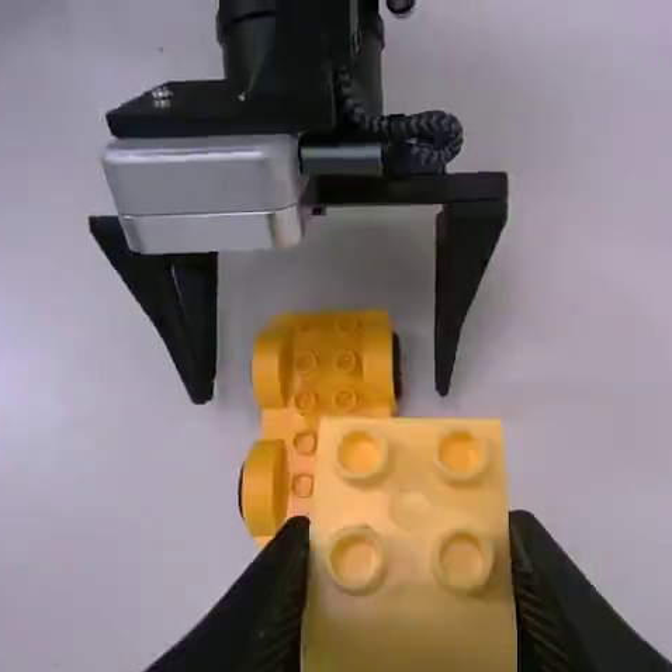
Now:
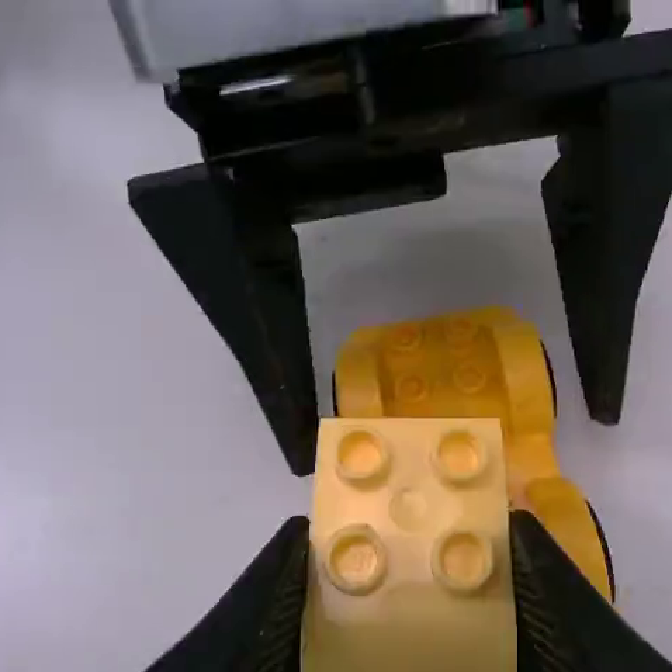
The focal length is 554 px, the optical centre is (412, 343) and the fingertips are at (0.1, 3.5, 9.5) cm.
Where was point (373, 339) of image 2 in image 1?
[282, 326]
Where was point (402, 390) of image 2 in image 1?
[298, 365]
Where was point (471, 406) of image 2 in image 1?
[345, 381]
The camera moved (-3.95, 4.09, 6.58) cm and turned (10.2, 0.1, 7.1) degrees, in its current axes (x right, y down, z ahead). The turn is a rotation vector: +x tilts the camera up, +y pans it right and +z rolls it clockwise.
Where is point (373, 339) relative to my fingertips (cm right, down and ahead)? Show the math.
In image 1: (282, 326)
Lens distortion: small
Without the rotation = (282, 326) rotated by (-10.2, -0.1, -7.1) degrees = (284, 442)
Disparity in y = 442 - 339 = 103 px
Pixels from centre = 442 - 343 = 99 px
Depth = (focal length · move down - pixels from centre · move ahead) / disparity = (554 · 4.09 - 99 · 6.58) / 103 = (2265.86 - 651.42) / 103 = 1614.44 / 103 = 15.7 cm
Right of the camera = (x - centre x) · depth / focal length = (373 - 412) · 15.7 / 554 = -1.1 cm
Down from the camera = (y - centre y) · depth / focal length = (339 - 343) · 15.7 / 554 = -0.1 cm
From the fingertips = (right, down, depth) - fingertips = (-1.1, -0.1, 15.7) - (0.1, 3.5, 9.5) = (-1.2, -3.6, 6.2) cm
Between the fingers? no
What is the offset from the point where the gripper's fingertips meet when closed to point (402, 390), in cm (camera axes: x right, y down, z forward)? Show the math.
In image 1: (298, 365)
Lens distortion: small
Without the rotation = (298, 365) rotated by (-10.2, -0.1, -7.1) degrees = (304, 480)
Disparity in x = 304 - 402 = -98 px
Pixels from centre = 304 - 412 = -108 px
Depth = (focal length · move right - pixels from centre · move ahead) / disparity = (554 · (-3.95) - (-108) · 6.58) / (-98) = (-2188.3 - (-710.64)) / (-98) = -1477.66 / (-98) = 15.1 cm
Right of the camera = (x - centre x) · depth / focal length = (402 - 412) · 15.1 / 554 = -0.3 cm
Down from the camera = (y - centre y) · depth / focal length = (390 - 343) · 15.1 / 554 = 1.3 cm
From the fingertips = (right, down, depth) - fingertips = (-0.3, 1.3, 15.1) - (0.1, 3.5, 9.5) = (-0.4, -2.2, 5.6) cm
Between the fingers? no
